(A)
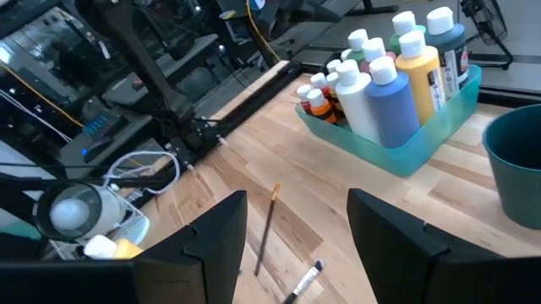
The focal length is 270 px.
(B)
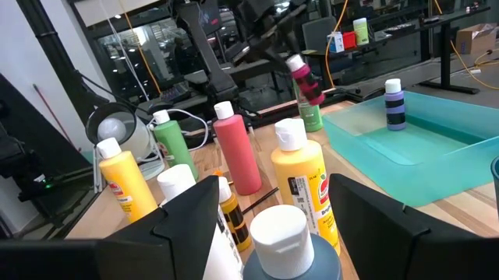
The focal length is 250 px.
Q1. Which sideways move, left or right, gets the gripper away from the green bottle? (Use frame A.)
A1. Left

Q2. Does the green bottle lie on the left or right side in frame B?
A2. Left

